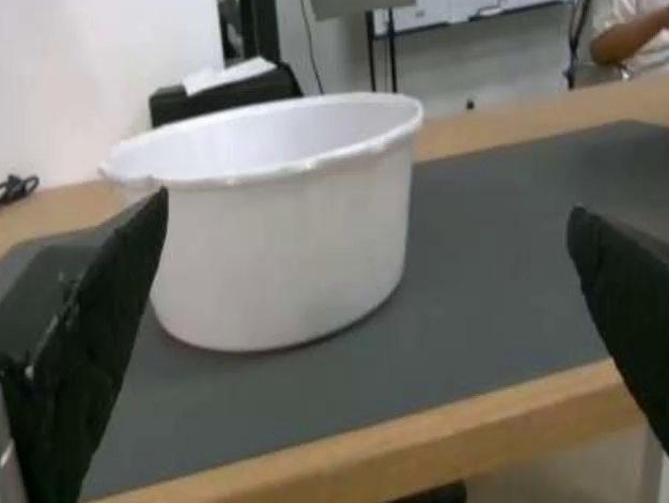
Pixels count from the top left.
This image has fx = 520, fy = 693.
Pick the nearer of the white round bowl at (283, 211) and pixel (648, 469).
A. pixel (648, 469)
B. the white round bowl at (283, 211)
B
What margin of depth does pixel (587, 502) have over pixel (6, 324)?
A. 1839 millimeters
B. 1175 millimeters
B
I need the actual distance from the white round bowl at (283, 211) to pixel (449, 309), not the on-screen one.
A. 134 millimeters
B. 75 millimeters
A
